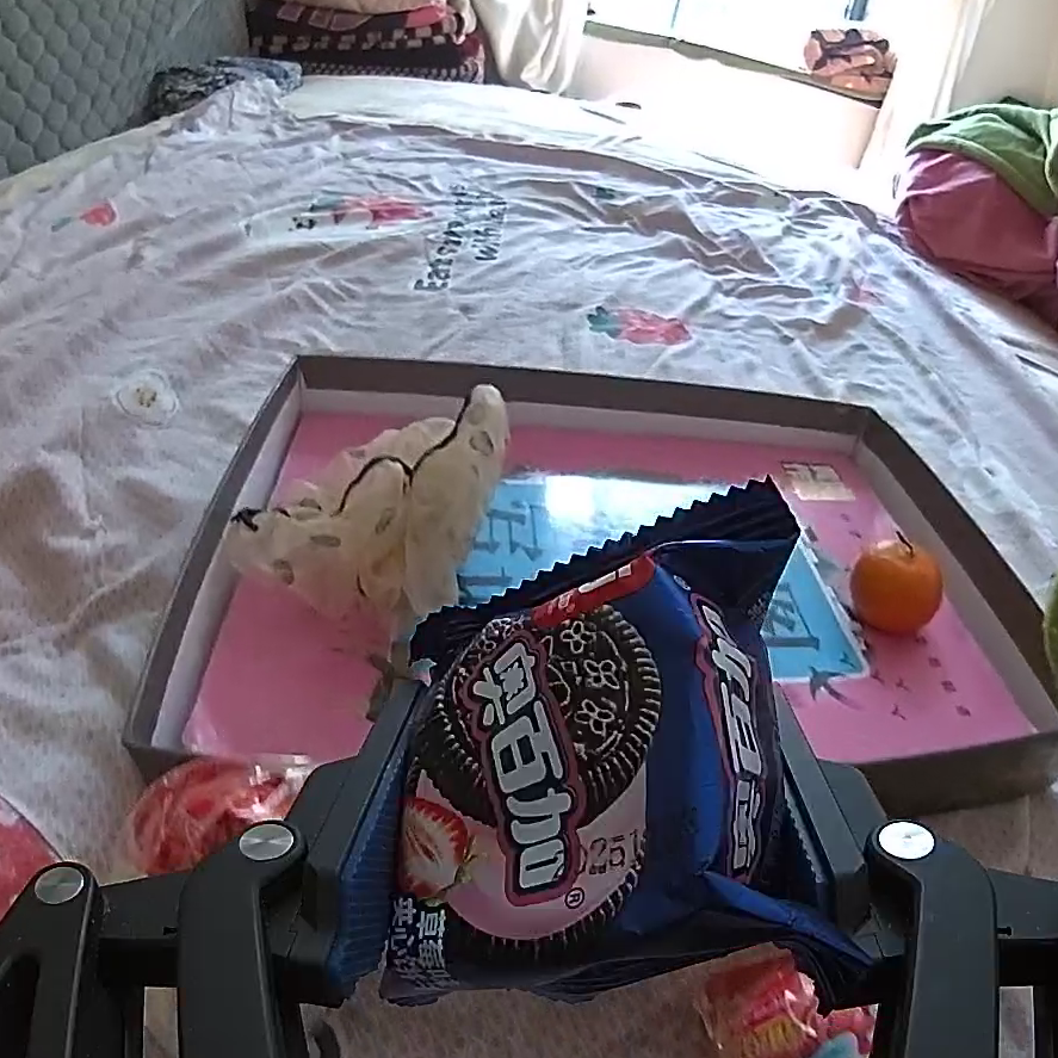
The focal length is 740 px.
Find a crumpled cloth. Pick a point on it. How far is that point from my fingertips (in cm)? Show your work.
Where the fingertips would meet: pixel (593, 700), depth ≈ 13.1 cm
Crumpled cloth: pixel (393, 526), depth ≈ 21.7 cm
Forward = object depth − fingertip depth = 21.7 − 13.1 = 8.6 cm
Right of the fingertips ≈ -6.1 cm
Down from the fingertips ≈ -2.9 cm
Distance = √(forward² + right² + down²) = √(8.6² + (-6.1)² + (-2.9)²) = 10.9 cm
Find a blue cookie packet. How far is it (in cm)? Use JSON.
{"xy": [595, 765], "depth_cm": 8.0}
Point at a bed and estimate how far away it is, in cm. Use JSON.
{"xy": [11, 359], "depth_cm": 30.6}
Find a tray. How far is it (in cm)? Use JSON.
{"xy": [965, 771], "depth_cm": 19.5}
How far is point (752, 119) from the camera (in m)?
2.66
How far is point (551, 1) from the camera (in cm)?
215.0
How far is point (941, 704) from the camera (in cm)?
24.3
